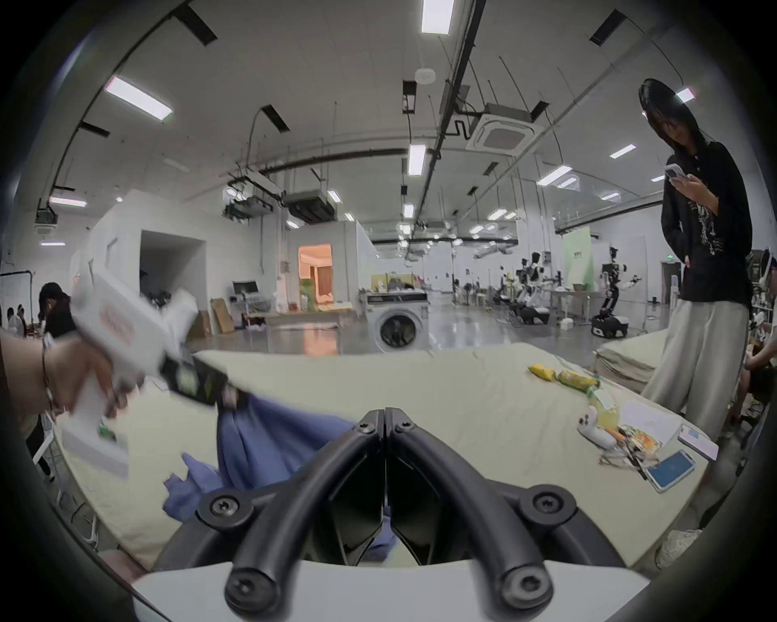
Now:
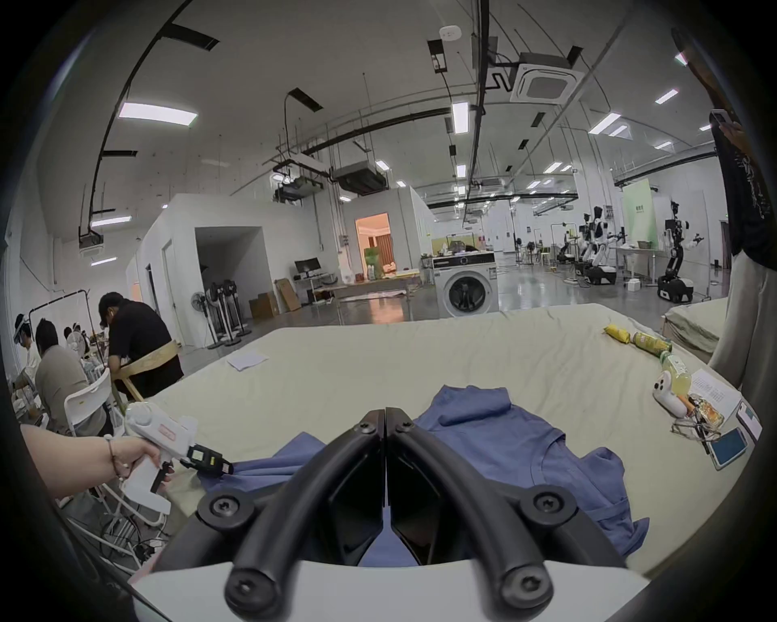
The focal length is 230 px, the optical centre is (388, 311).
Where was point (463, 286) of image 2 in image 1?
[395, 323]
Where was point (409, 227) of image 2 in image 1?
[350, 260]
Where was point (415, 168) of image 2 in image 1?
[365, 203]
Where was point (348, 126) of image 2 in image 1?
[308, 153]
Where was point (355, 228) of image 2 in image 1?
[297, 256]
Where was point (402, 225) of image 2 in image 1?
[344, 258]
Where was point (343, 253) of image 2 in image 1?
[282, 280]
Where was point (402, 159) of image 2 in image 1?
[354, 193]
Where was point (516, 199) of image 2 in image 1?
[458, 242]
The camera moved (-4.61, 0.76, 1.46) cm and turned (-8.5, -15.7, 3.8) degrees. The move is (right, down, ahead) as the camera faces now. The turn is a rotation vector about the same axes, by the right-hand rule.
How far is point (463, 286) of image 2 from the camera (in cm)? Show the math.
Match in image 1: (395, 323)
Lens distortion: small
Without the rotation = (395, 323) rotated by (8.5, 15.7, -3.8) degrees = (460, 286)
Disparity in x = 460 − 463 = -3 px, too small to triangulate
Depth ≈ 215.7 cm
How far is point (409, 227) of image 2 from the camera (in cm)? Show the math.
Match in image 1: (350, 260)
Lens distortion: small
Without the rotation = (350, 260) rotated by (8.5, 15.7, -3.8) degrees = (409, 224)
Disparity in y = 224 − 227 = -3 px, too small to triangulate
Depth ≈ 671.9 cm
